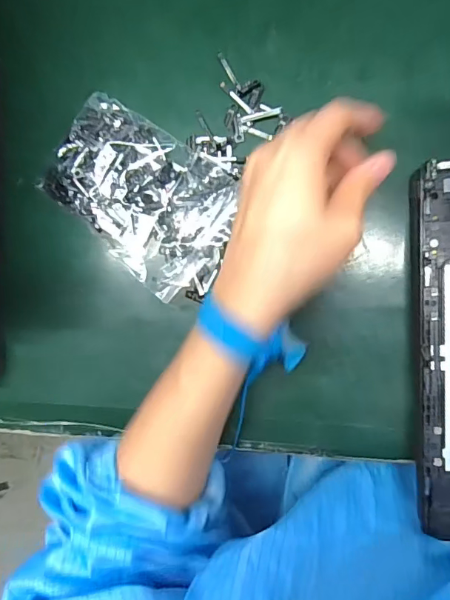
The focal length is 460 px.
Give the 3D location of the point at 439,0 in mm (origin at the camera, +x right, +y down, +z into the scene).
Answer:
(138, -194, 296)

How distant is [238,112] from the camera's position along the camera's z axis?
32.9 centimetres

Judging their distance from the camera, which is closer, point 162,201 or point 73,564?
point 73,564

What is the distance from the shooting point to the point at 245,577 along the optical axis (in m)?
0.232

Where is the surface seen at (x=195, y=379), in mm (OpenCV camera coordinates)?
(-16, 45, 256)

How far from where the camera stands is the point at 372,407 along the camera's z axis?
0.323 m

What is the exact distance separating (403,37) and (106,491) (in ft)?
1.147

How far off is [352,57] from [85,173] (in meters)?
0.204

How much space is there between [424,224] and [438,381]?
0.101 metres

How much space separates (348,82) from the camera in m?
0.318

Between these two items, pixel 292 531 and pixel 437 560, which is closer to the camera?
pixel 292 531

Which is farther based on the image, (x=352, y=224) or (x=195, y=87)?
(x=195, y=87)

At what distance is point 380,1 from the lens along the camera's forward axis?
30.9cm

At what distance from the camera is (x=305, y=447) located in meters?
0.335

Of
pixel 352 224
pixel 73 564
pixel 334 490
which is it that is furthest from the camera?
pixel 334 490

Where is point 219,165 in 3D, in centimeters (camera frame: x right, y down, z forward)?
(-0.4, -9.6, 32.8)

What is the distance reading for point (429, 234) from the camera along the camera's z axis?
295 millimetres

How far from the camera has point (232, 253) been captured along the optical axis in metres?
0.257

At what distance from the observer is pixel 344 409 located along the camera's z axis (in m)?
0.326

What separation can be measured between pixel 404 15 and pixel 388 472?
319 millimetres

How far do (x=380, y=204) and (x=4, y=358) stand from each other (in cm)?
31.0

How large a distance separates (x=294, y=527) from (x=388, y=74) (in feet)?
0.986

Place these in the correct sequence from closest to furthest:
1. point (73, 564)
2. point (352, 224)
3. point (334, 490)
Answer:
point (352, 224) < point (73, 564) < point (334, 490)
